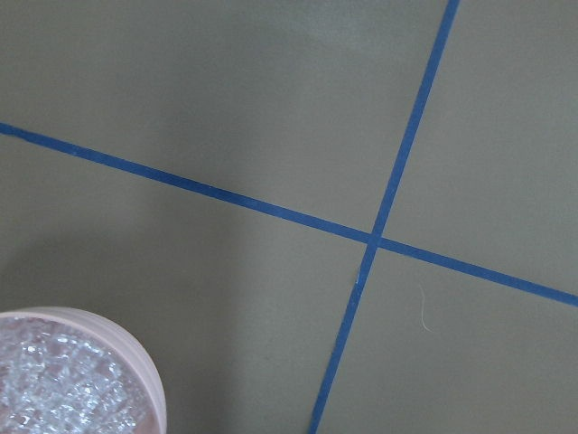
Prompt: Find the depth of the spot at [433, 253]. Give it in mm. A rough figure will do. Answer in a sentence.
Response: That's 397 millimetres.

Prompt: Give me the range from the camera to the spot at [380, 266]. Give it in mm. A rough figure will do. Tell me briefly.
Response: Roughly 397 millimetres.

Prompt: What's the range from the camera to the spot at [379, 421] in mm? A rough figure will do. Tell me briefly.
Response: Approximately 410 millimetres.

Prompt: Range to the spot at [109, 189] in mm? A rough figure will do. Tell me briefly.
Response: About 386 millimetres.

